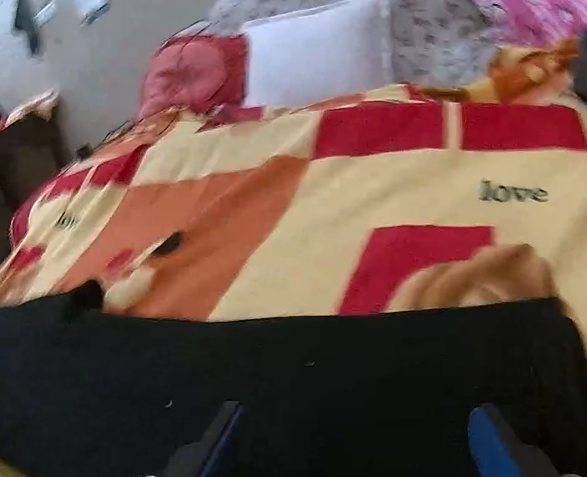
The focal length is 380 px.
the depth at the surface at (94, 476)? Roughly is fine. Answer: Estimated at 6 inches.
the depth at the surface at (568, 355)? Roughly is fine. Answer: Estimated at 5 inches.
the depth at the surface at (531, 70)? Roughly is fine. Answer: Estimated at 22 inches.
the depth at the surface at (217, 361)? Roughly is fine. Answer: Estimated at 7 inches.
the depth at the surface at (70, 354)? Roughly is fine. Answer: Estimated at 8 inches.
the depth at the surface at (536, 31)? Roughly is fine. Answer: Estimated at 28 inches.
